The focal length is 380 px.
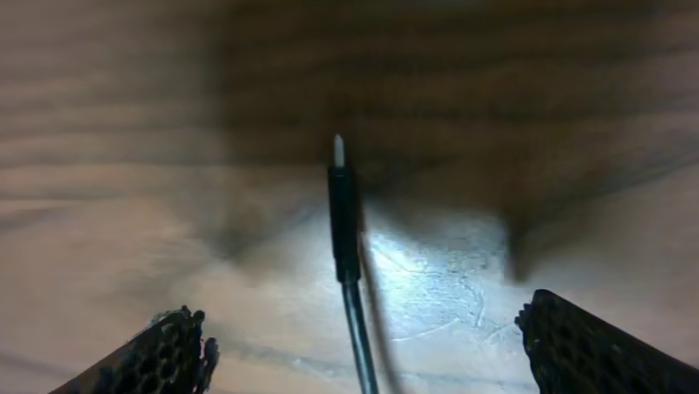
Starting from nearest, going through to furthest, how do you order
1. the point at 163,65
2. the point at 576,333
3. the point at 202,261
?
the point at 576,333 → the point at 163,65 → the point at 202,261

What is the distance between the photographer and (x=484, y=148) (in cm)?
9.2

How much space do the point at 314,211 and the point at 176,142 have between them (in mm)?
42

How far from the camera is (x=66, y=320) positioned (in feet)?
0.445

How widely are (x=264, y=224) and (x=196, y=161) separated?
0.025m

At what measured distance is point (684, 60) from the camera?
79mm

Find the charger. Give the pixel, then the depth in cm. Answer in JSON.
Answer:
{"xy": [343, 211], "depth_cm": 9.9}

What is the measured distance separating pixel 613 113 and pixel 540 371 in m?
0.062

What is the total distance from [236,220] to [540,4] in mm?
92

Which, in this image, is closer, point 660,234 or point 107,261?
point 660,234

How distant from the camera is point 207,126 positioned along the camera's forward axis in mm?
100

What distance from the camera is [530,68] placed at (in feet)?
0.275

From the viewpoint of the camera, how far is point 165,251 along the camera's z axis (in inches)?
4.61

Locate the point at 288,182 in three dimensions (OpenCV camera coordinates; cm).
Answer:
(-1.6, -0.4, 10.3)

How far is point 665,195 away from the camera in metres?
0.089

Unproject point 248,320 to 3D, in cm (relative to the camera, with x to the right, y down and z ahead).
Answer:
(-3.2, 4.0, 12.2)

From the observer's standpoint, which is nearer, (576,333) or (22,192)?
(576,333)

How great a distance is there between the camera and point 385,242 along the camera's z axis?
10.5 centimetres
